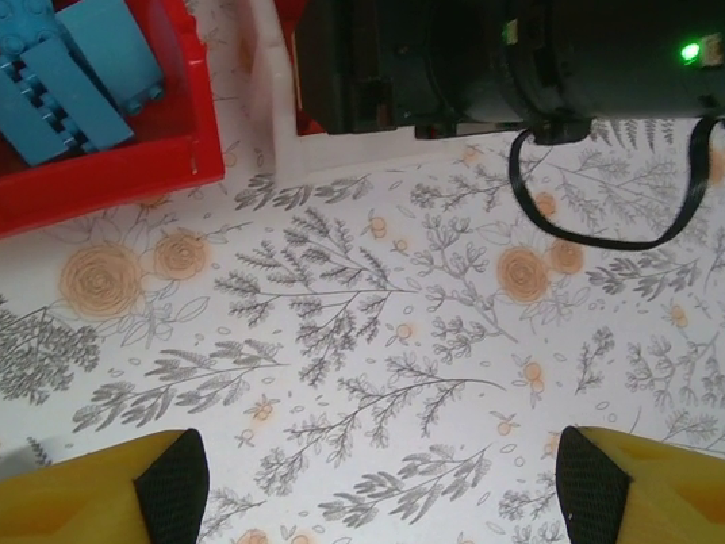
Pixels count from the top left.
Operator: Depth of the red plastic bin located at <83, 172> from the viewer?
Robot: 24.7 centimetres
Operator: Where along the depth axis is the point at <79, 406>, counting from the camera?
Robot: 26.7 centimetres
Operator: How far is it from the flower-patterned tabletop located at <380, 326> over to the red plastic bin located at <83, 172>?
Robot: 18.0 centimetres
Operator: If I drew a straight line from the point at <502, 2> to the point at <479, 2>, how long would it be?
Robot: 1.2 centimetres
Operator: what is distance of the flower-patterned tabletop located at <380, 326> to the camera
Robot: 32.3 centimetres
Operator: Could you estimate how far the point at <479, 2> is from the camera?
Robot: 16.7 centimetres
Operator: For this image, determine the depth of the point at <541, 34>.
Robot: 15.1 centimetres
